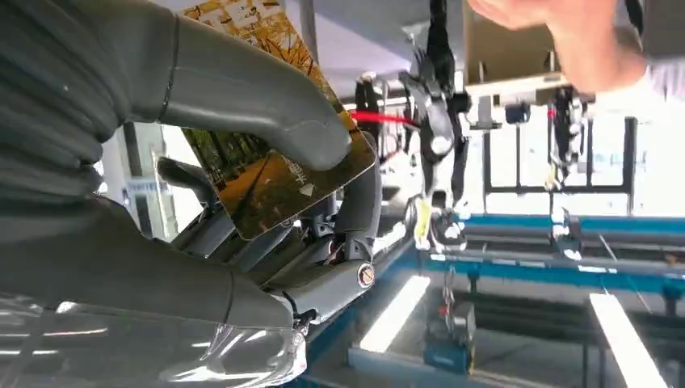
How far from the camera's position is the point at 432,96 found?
171.6 cm

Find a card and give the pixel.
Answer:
[270, 154]

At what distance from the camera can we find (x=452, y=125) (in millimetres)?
1762

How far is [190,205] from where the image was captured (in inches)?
124.36
